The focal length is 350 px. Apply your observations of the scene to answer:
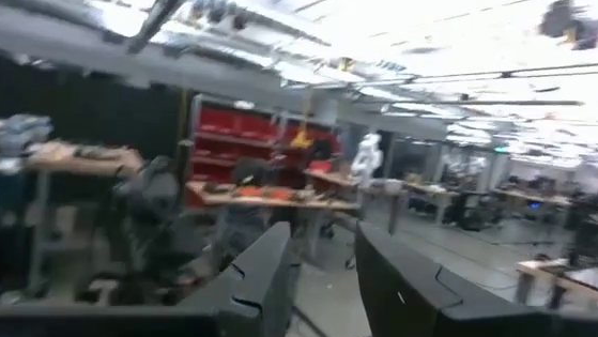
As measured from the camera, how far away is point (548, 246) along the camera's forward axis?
5.499m

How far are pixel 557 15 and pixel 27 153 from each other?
4.903m

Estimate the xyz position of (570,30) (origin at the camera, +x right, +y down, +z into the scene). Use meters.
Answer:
(2.877, -1.461, 3.760)

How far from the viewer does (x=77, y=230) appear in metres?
2.801

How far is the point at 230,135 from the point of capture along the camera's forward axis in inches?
182.05

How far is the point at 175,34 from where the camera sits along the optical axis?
4.766 metres

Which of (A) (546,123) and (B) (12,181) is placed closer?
(B) (12,181)

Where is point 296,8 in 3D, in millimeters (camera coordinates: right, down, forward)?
(-30, -1945, 4236)

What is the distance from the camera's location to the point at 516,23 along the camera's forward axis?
3799 mm

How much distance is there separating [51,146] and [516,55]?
5079 millimetres

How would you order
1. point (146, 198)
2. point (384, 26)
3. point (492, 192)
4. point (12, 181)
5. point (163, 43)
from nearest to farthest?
point (146, 198) < point (12, 181) < point (384, 26) < point (163, 43) < point (492, 192)

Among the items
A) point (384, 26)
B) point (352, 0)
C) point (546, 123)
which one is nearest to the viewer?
point (352, 0)

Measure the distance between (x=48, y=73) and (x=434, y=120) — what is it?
5.754 metres

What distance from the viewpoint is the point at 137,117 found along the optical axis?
4438 millimetres

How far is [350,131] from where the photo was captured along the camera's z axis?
225.95 inches

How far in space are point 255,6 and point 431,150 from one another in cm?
384.5

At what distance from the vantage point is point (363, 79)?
5521 mm

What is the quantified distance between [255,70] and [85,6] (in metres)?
2.310

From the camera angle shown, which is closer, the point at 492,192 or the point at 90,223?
the point at 90,223

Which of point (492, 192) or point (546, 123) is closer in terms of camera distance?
point (546, 123)

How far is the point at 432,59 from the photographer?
4.792m

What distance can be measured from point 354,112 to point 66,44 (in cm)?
422.7

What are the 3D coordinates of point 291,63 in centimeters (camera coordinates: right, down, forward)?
(-12.3, -164.0, 546.8)
